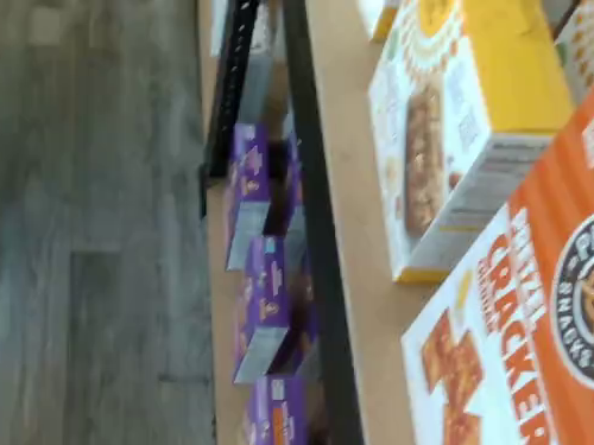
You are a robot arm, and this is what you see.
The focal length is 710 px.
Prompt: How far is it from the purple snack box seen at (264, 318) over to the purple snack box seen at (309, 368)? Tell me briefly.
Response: 17.5 cm

